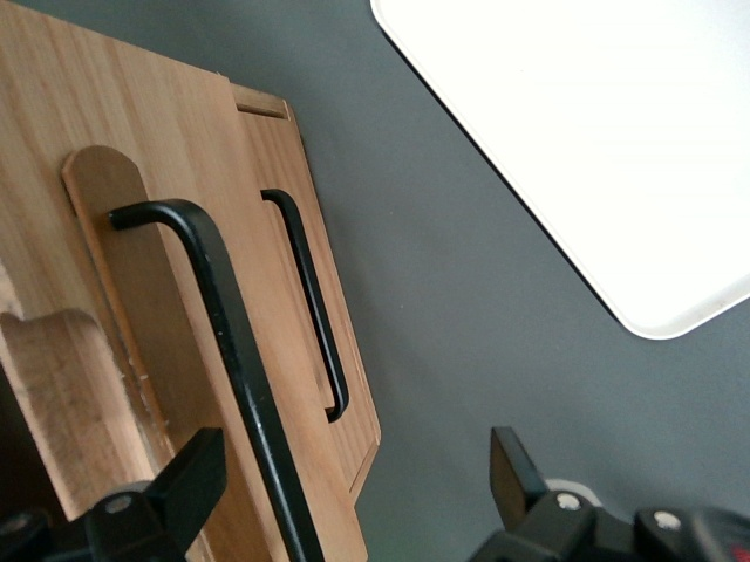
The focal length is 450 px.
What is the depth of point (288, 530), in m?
0.166
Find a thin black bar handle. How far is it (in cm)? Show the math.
Position in the image: (277, 196)
Edges: (276, 188), (343, 414)
Apparent size = sqrt((343 - 276)**2 + (414 - 188)**2) = 236 px
Real size ~ 16.2 cm
Distance from the camera = focal length * real size / apparent size = 450 * 16.2 / 236 = 30.9 cm
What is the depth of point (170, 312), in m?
0.175
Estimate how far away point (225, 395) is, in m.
0.191
